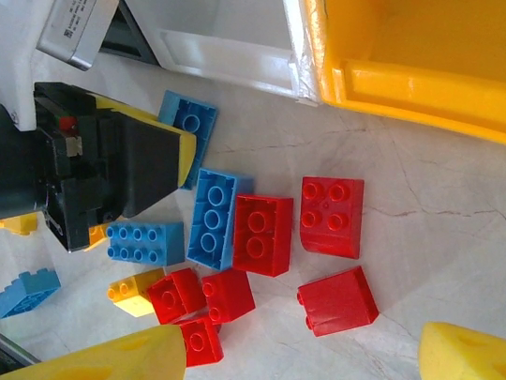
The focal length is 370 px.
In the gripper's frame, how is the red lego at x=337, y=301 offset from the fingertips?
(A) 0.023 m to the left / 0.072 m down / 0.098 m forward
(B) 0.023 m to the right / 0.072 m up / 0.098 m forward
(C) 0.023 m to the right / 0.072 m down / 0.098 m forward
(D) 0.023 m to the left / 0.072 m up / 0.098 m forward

C

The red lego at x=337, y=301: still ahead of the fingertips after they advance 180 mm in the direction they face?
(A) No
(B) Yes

A

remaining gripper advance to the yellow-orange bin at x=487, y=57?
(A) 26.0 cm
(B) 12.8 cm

B

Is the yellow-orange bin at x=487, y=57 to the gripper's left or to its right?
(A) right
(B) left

A

